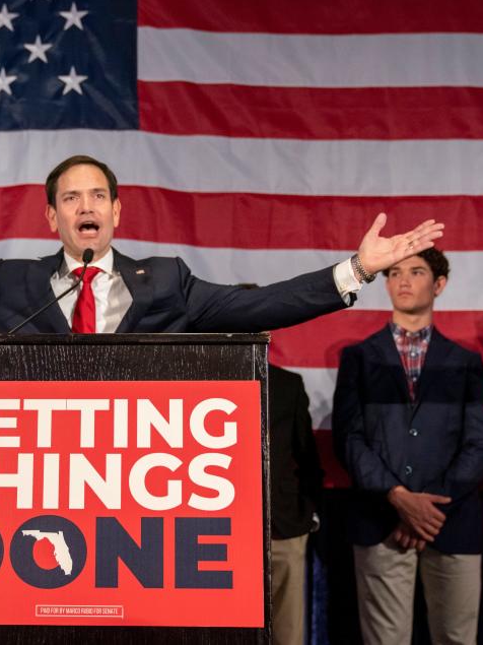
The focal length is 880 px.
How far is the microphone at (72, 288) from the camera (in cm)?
187.4
